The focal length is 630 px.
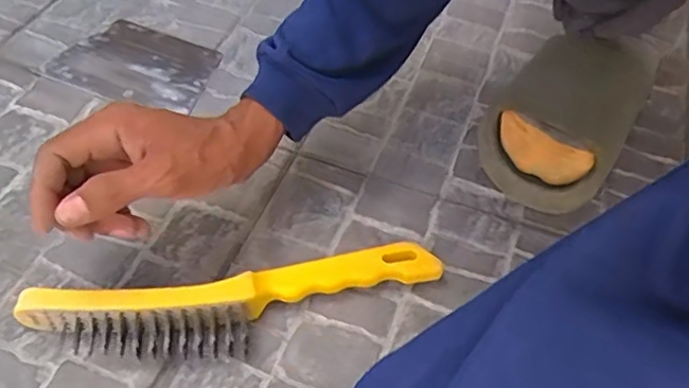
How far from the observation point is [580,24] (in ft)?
1.421

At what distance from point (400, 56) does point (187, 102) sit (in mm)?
192

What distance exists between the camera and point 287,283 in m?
0.404

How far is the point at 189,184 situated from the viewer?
35.9cm

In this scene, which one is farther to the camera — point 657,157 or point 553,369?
point 657,157

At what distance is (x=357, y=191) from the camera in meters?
0.484

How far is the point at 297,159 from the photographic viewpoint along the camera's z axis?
0.499 metres

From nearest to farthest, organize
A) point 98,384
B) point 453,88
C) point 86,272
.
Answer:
point 98,384, point 86,272, point 453,88

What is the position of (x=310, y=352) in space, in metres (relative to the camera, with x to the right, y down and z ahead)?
(-0.021, 0.099, 0.394)

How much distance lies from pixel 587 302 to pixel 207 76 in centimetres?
43.2

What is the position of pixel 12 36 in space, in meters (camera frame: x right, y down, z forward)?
(-0.301, -0.143, 0.573)

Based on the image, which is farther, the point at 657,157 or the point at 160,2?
the point at 160,2

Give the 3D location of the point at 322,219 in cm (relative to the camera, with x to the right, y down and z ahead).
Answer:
(-1.6, 1.9, 46.5)

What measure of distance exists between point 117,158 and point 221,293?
10.2 centimetres

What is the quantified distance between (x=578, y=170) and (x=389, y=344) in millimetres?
194

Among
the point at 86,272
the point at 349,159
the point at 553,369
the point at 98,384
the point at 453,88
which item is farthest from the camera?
the point at 453,88

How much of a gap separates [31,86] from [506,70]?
1.379ft

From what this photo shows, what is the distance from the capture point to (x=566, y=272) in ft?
0.687

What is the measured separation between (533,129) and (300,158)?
181mm

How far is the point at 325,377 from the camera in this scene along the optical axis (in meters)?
0.384

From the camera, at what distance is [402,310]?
418mm

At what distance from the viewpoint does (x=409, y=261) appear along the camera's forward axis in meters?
0.420
